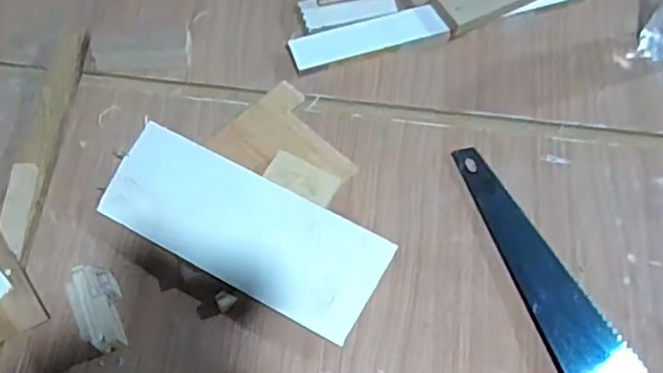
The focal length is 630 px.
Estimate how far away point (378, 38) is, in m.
0.790
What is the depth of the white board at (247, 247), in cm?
68.0
